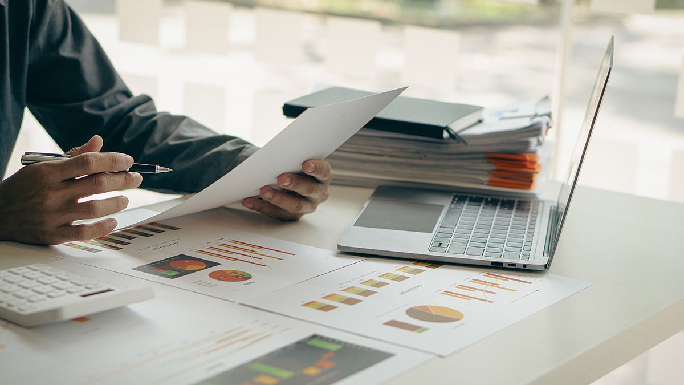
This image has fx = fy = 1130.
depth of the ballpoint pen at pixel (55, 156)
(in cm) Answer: About 108.3 cm.
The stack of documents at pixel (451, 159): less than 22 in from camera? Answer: No.
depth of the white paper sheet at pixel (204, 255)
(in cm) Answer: About 105.8 cm.
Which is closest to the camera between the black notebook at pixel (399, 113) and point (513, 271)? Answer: Point (513, 271).
